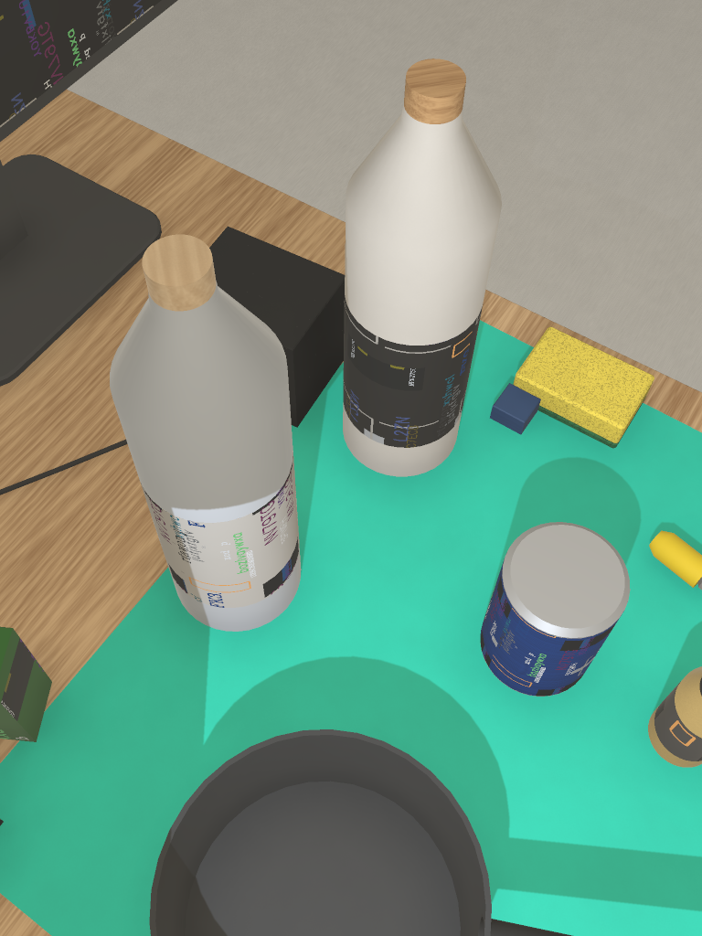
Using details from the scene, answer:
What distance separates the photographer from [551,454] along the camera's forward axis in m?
0.74

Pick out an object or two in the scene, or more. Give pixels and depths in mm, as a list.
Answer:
- block (515,409): 740 mm

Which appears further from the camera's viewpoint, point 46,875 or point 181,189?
point 181,189

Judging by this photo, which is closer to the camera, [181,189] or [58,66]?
[58,66]

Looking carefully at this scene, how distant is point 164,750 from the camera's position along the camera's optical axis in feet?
2.03

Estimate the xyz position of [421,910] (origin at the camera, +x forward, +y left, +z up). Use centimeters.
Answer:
(57.0, -4.1, -25.7)

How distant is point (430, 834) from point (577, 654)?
14.0 centimetres

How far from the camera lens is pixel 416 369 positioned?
61.6cm

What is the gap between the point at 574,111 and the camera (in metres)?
2.33

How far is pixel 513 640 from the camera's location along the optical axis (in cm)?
58.7

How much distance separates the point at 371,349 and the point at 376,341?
11 mm

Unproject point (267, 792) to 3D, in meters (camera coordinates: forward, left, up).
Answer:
(0.598, 0.051, -0.198)

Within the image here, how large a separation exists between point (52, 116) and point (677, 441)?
644 mm

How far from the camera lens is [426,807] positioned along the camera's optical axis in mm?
561

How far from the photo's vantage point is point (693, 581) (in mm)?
672

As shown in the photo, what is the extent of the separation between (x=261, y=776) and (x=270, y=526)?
5.72 inches

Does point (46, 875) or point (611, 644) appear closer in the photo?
point (46, 875)

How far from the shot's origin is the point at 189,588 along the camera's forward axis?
61.9cm
